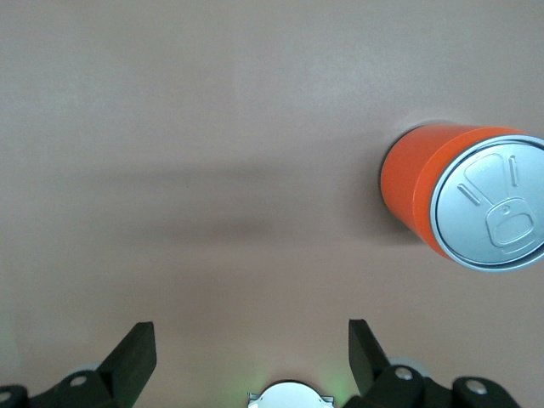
The spot at 324,144 has a depth from the camera of 573 millimetres.
The camera sees the spot at 315,75 at a depth of 544 millimetres.
Of the spot at 416,67 and the spot at 268,382, the more distant from the viewpoint is the spot at 268,382.
The actual distance between the spot at 416,67 and the spot at 268,382 is close to 683 millimetres.
